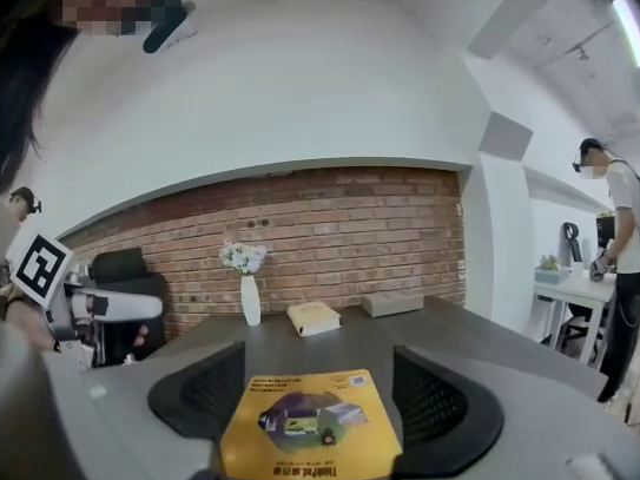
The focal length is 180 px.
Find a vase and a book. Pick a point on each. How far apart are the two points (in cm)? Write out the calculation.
Vase: pixel (249, 294), depth ≈ 69.3 cm
Book: pixel (312, 317), depth ≈ 63.8 cm
Gap in the image plane ≈ 27.1 cm
Depth gap = 69.3 - 63.8 = 5.5 cm
Distance = sqrt(gap in the image plane^2 + depth gap^2) = sqrt(27.1^2 + 5.5^2) = 27.7 cm
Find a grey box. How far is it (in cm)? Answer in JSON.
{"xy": [388, 302], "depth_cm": 66.6}
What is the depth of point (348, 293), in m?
0.826
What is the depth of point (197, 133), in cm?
63.8
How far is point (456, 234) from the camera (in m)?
0.799
